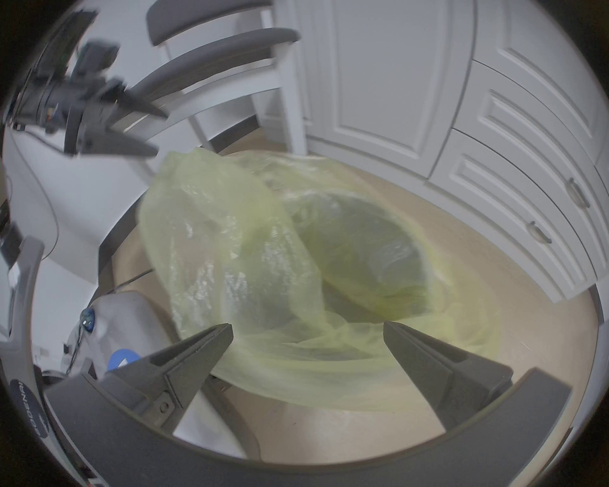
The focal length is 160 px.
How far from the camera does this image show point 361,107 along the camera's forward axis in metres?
0.39

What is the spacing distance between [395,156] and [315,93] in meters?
0.34

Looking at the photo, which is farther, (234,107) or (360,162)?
(234,107)

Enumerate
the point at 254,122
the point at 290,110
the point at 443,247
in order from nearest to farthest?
the point at 290,110, the point at 443,247, the point at 254,122

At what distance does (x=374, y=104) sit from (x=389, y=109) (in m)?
0.04

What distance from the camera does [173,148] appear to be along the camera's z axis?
2.027 feet

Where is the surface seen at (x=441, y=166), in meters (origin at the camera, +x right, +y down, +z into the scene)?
(0.388, -0.218, 0.354)

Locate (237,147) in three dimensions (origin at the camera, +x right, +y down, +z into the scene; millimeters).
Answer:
(-382, -546, 812)

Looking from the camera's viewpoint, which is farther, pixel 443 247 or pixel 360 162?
pixel 360 162

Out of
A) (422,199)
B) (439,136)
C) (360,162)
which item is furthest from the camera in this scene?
(360,162)

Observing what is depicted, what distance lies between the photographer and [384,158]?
471mm

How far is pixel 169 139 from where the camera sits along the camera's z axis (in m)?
0.58

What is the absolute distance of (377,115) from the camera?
376mm

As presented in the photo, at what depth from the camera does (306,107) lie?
19.42 inches

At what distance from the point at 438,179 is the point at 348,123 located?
1.097 feet

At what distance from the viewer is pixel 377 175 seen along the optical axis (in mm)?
549

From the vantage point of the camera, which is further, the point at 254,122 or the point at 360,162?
the point at 254,122

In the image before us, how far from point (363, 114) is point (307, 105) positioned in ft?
0.72

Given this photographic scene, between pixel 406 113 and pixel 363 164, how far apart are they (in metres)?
0.25

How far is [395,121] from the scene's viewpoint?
1.170ft

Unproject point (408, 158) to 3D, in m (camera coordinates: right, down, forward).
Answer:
(0.314, -0.258, 0.414)

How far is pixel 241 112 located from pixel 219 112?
14.5 centimetres

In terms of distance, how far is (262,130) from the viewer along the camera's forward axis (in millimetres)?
877
